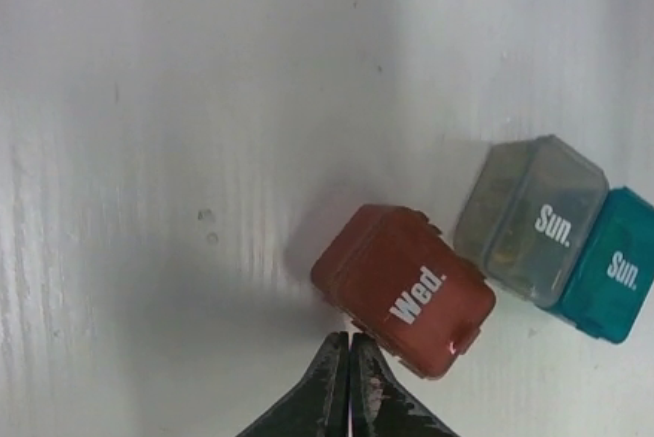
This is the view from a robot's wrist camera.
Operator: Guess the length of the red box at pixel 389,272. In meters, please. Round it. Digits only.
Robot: 0.04
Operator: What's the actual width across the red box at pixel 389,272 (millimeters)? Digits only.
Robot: 28
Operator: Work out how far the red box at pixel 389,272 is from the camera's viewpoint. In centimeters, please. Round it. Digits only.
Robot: 13
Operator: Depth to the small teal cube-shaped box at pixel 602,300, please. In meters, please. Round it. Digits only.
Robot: 0.16
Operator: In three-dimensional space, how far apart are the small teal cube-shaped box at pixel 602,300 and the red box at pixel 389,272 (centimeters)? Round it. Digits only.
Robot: 6
